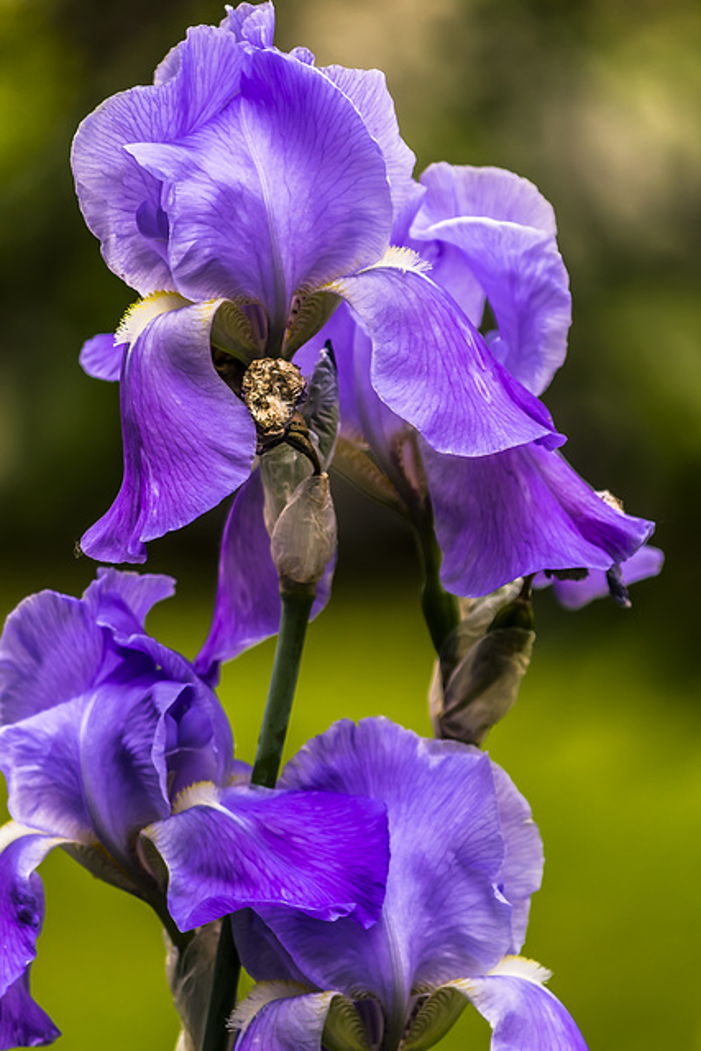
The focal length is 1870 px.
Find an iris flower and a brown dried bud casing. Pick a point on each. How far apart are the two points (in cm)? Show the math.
Iris flower: at (524, 342), depth ≈ 55.4 cm
Brown dried bud casing: at (481, 667), depth ≈ 53.2 cm
Offset across the image ≈ 9.6 cm
Depth offset = 55.4 − 53.2 = 2.2 cm
Distance = √(offset across the image² + depth offset²) = √(9.6² + 2.2²) = 9.8 cm
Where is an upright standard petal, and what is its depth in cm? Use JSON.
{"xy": [422, 864], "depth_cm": 49.7}
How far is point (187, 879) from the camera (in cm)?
47.2
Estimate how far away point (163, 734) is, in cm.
49.9
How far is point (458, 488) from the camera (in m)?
0.513
